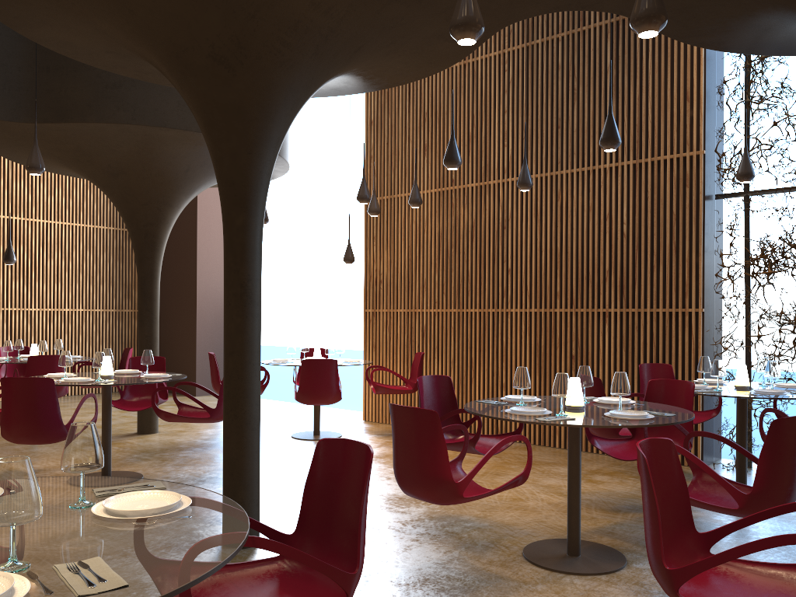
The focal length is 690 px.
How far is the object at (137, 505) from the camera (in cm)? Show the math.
Edges: (102, 503), (177, 503)
Real span ≈ 26.6 cm
Span in the image = 177 - 102 = 75 px
Distance = focal length × real span / span in the image = 690 × 26.6 / 75 = 244.7 cm
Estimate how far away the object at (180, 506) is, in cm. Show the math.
Edges: (91, 511), (191, 499)
Real span ≈ 35.5 cm
Span in the image = √((191 - 91)² + (511 - 499)²) = 101 px
Distance = focal length × real span / span in the image = 690 × 35.5 / 101 = 242.5 cm
